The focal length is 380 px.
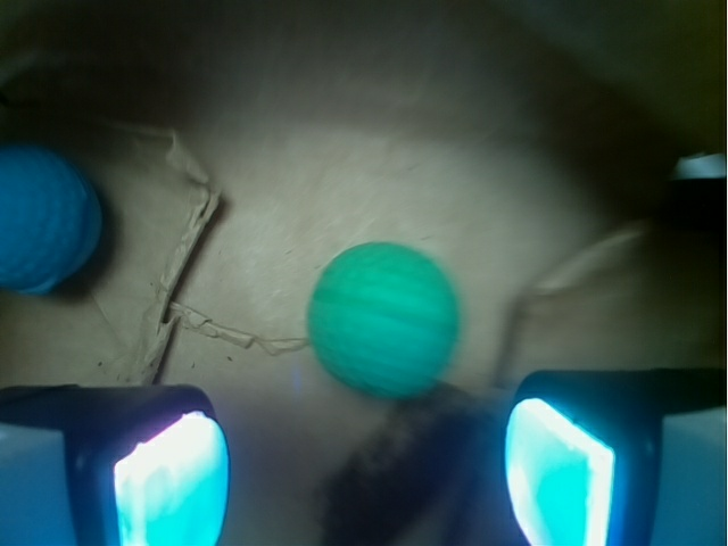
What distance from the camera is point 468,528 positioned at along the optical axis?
11.0 cm

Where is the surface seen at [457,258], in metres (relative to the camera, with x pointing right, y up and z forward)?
(0.035, 0.006, 0.119)

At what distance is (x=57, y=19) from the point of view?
0.100 metres

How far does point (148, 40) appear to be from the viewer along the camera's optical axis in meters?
0.111

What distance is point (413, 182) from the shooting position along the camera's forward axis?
12.1 cm

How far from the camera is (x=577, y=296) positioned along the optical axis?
0.109 metres

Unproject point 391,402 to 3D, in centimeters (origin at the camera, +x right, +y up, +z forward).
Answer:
(1.4, -3.8, 11.5)

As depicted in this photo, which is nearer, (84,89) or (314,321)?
(314,321)

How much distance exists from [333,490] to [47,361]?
0.103 meters

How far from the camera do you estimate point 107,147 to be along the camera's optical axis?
0.121 meters

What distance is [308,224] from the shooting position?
122mm

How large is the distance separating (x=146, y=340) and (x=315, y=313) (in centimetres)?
6.0

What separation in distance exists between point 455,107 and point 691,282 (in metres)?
0.090

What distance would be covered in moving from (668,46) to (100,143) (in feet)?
0.508

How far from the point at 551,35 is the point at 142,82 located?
0.123 meters

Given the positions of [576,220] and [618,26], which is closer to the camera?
[618,26]

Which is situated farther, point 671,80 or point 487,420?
point 487,420

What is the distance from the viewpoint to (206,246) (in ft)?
0.398

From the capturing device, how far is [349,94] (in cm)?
11.7

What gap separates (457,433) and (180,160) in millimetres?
115

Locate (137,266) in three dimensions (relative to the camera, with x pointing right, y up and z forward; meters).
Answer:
(-0.067, 0.004, 0.119)
